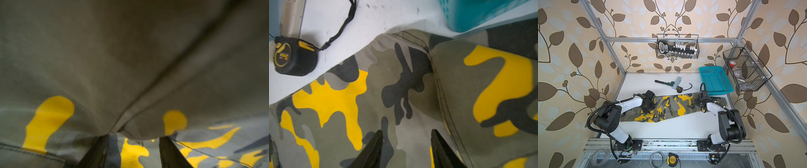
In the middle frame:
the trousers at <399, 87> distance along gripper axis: 0.060 m
